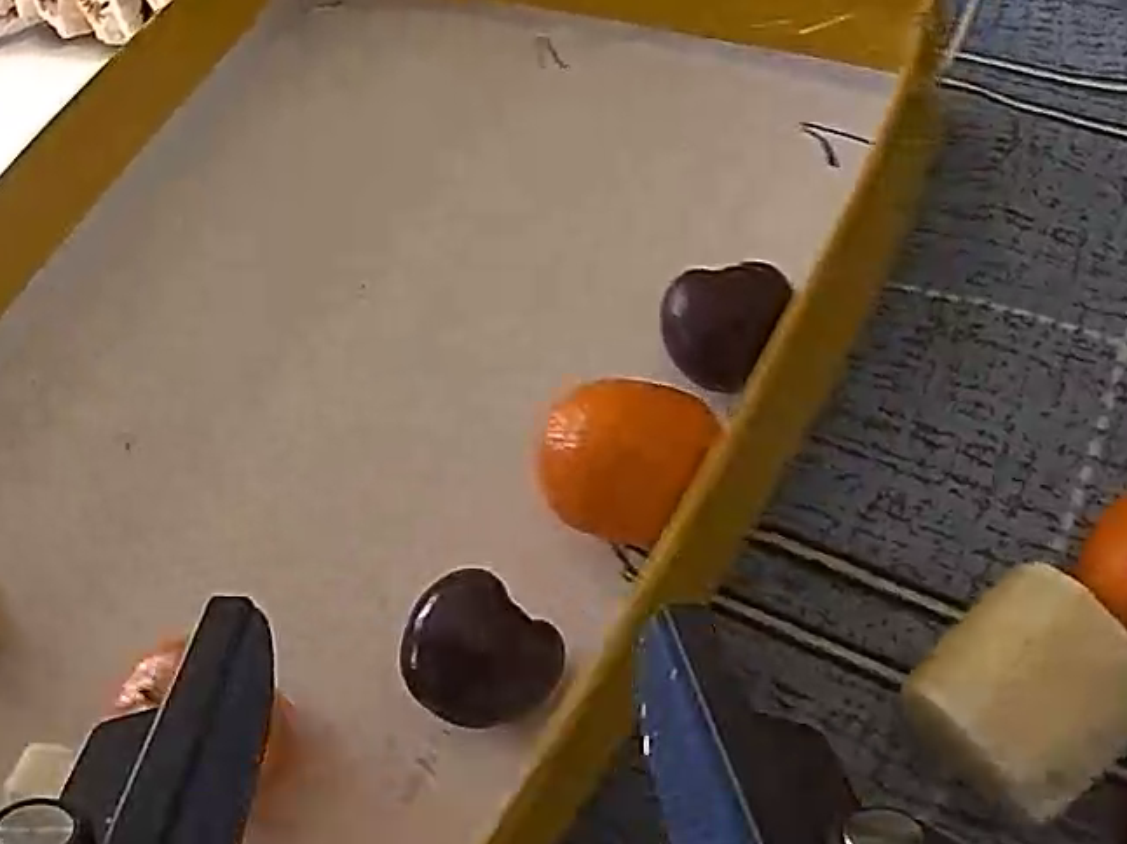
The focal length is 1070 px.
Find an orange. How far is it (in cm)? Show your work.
Location: (623, 449)
Opposite edges: (579, 531), (653, 383)
Span in pixels = sqrt((653 - 579)**2 + (531 - 383)**2) = 165 px
Physical span ~ 3.1 cm
Distance from the camera = focal length * physical span / span in pixels = 1070 * 3.1 / 165 = 20.1 cm
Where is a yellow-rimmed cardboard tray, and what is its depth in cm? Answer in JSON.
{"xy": [255, 330], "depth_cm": 28.1}
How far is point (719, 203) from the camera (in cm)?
25.7
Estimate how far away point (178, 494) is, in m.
0.256
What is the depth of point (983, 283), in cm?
21.7
